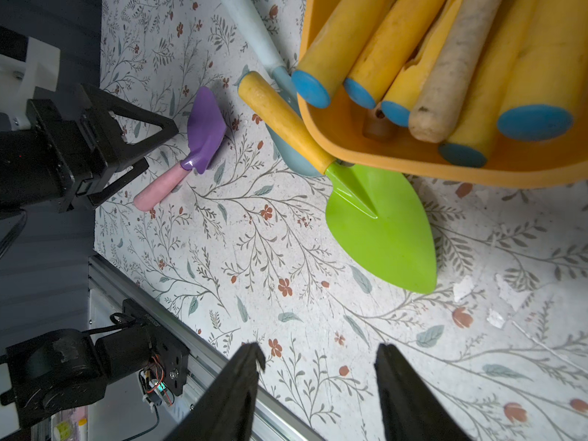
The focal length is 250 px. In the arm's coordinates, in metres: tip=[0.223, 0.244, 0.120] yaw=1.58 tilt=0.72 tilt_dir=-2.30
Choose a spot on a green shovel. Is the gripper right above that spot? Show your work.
Green shovel: at (376, 216)
Spot straight below the gripper: (397, 289)
Offset right in the image ≈ -0.020 m
Offset up in the image ≈ 0.050 m
Image right, in the arm's axes = (cos(yaw), sin(yaw)) = (cos(1.58), sin(1.58)) = (-0.009, 1.000)
Image up, in the arm's axes = (-sin(yaw), cos(yaw)) = (-1.000, -0.009)
Move = offset right * image right + offset up * image up = -0.020 * (-0.009, 1.000) + 0.050 * (-1.000, -0.009) = (-0.050, -0.020) m
Goal = tip + move = (0.223, 0.244) + (-0.050, -0.020) = (0.173, 0.224) m
Length of the move = sqrt((-0.050)^2 + (-0.020)^2) = 0.054 m
Lined up (within 0.02 m)? 0.054 >= 0.02, so no
